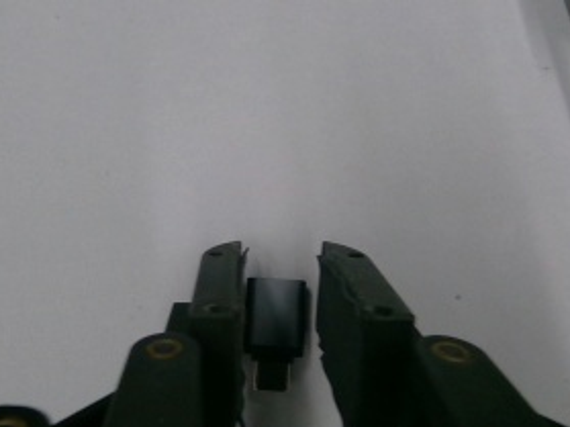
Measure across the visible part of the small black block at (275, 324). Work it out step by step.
True size ≈ 2.7 cm
Edge pixels: (272, 389), (278, 278)
Size in the image = √((278 − 272)² + (389 − 278)²) = 111 px
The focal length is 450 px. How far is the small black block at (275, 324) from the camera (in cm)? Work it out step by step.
Depth = focal length × true size ÷ size in the image = 450 × 2.7 ÷ 111 = 10.9 cm
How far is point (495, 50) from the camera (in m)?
0.129
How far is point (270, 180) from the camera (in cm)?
12.1
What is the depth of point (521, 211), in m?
0.118
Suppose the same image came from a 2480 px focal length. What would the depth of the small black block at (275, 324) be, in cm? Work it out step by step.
Depth = focal length × true size ÷ size in the image = 2480 × 2.7 ÷ 111 = 60.3 cm
